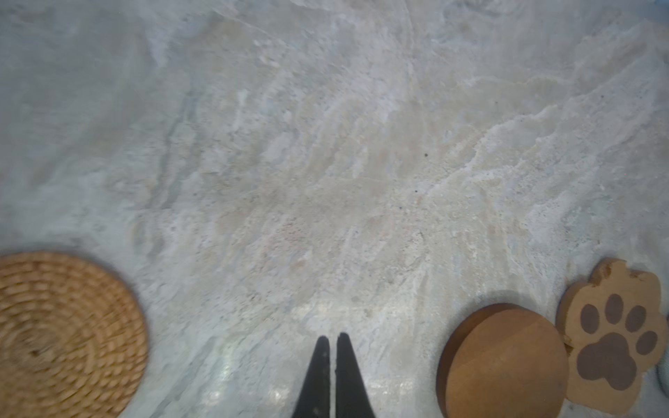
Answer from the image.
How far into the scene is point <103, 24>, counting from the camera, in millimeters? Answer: roughly 134 mm
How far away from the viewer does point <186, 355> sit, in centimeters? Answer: roughly 14.8 cm
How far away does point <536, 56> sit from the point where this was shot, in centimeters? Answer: roughly 18.4 cm
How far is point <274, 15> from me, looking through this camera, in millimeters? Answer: roughly 150 mm
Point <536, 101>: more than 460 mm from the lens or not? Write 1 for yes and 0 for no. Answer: 0
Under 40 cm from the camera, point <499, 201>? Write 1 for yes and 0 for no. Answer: 1
